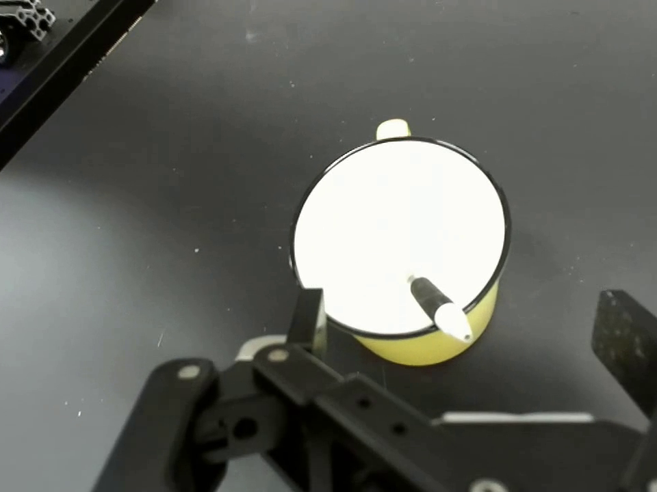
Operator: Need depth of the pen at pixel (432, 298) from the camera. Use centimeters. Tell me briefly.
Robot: 18.5 cm from the camera.
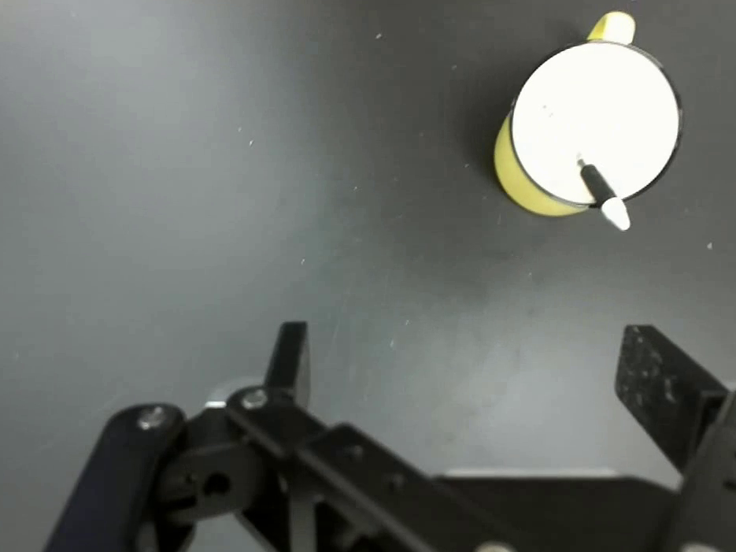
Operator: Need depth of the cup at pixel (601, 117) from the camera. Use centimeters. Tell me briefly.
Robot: 33.4 cm from the camera.
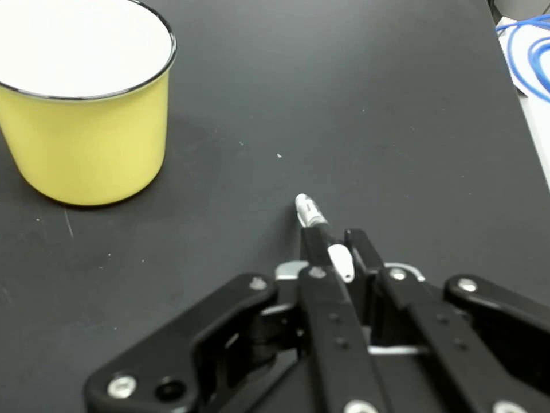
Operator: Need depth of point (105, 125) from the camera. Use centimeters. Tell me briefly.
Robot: 19.5 cm from the camera.
